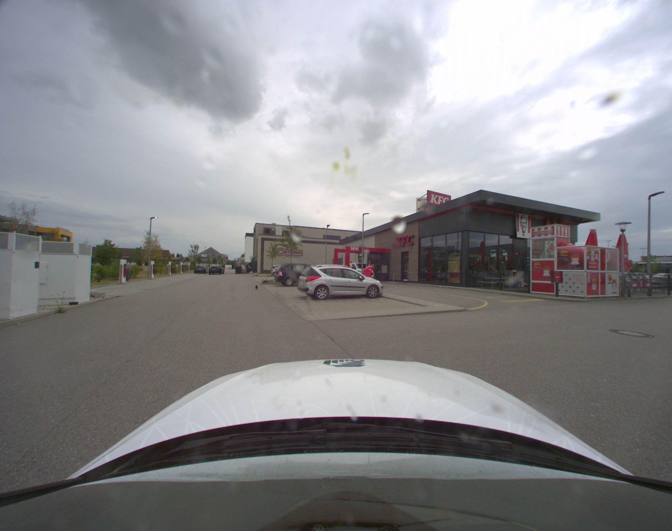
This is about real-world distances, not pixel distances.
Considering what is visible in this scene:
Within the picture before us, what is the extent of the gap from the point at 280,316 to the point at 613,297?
16498mm

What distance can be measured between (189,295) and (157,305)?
319cm

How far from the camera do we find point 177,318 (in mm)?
7043

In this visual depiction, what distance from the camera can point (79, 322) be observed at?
21.7 ft

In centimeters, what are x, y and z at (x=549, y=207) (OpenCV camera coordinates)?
(1602, -431, 1930)

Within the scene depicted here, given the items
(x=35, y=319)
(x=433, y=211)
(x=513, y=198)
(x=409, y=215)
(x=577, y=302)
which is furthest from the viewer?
(x=409, y=215)

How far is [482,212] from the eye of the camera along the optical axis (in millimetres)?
18697

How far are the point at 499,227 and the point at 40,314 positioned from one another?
24.5 metres

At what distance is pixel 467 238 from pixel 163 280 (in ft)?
91.2

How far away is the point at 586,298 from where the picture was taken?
11.9 metres

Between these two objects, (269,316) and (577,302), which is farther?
(577,302)

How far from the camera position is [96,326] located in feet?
20.3

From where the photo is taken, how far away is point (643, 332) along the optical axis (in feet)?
20.4

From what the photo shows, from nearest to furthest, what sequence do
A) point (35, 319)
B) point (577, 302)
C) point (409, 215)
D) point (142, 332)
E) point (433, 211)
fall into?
1. point (142, 332)
2. point (35, 319)
3. point (577, 302)
4. point (433, 211)
5. point (409, 215)

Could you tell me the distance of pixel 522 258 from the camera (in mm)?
20211

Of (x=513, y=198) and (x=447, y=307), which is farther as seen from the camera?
(x=513, y=198)

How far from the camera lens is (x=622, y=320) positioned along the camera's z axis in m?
7.64

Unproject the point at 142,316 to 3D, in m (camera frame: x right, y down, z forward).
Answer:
(-5.76, 1.52, 7.30)

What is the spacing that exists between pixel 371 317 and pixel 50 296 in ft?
37.0

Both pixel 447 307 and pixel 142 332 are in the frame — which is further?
pixel 447 307

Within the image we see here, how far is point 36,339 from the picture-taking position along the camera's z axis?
16.9 feet

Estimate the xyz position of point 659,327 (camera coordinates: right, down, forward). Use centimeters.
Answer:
(866, 169, 682)

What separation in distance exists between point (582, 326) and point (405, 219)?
60.3ft
